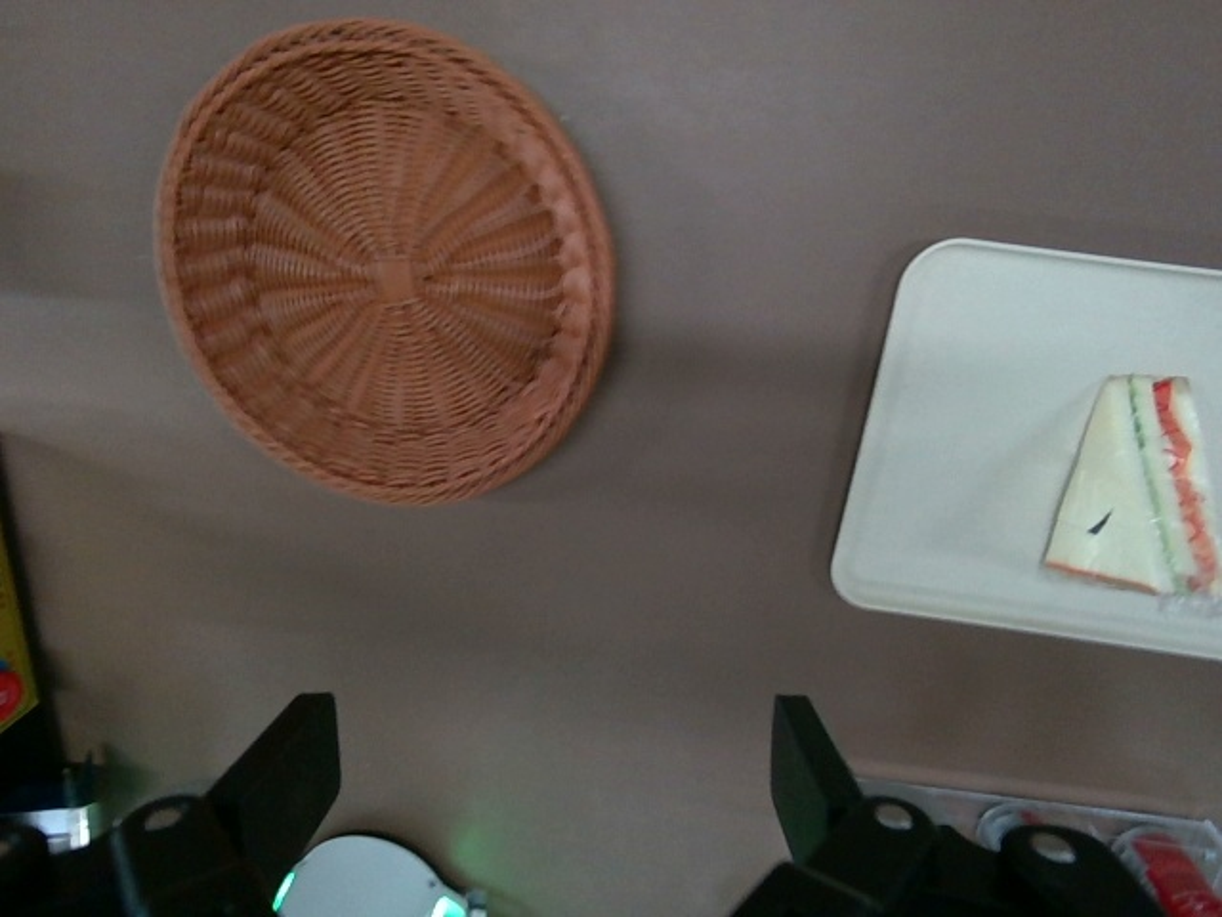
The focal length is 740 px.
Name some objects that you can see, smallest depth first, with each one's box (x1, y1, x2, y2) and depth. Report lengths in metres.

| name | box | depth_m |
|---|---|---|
| white tray | [832, 239, 1222, 659] | 0.481 |
| brown wicker basket | [158, 21, 613, 504] | 0.494 |
| wrapped sandwich | [1044, 374, 1222, 596] | 0.505 |
| clear plastic container | [859, 779, 1222, 917] | 0.572 |
| red can | [1115, 827, 1222, 917] | 0.574 |

